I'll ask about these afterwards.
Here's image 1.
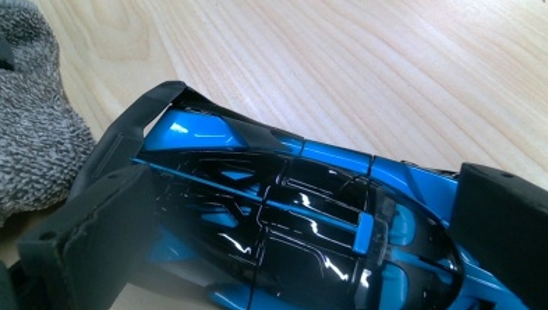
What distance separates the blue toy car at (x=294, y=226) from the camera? 8.6cm.
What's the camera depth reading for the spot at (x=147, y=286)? 8.6cm.
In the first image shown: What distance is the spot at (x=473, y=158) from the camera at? 13.1cm.
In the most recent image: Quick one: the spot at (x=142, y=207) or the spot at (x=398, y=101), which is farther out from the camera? The spot at (x=398, y=101).
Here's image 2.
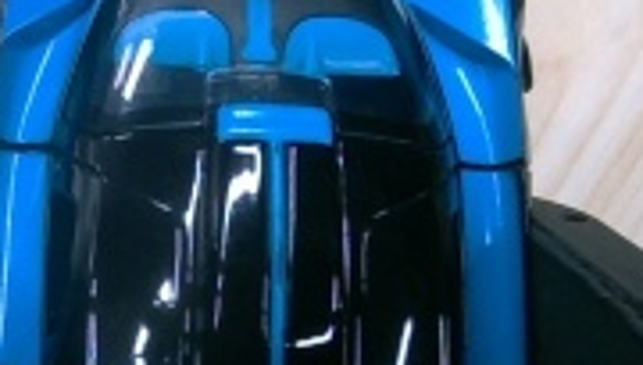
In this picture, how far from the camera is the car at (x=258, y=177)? 7.6cm.
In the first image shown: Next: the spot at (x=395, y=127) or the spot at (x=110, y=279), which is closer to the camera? The spot at (x=110, y=279).
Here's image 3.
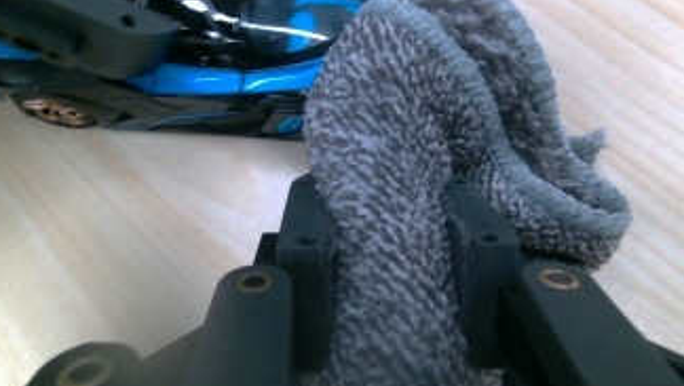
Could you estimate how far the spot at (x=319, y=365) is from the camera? 6.3cm.
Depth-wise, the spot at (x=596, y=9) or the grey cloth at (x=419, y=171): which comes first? The grey cloth at (x=419, y=171).
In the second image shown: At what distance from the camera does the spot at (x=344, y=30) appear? 8.5cm.
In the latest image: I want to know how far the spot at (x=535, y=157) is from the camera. 8.0cm.
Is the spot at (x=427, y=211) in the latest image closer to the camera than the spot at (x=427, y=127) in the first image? Yep.
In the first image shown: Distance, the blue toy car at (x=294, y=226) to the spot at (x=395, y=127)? 8.0cm.
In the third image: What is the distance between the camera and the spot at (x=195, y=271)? 12.5cm.
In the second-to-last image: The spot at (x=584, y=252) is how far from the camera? 8.3cm.
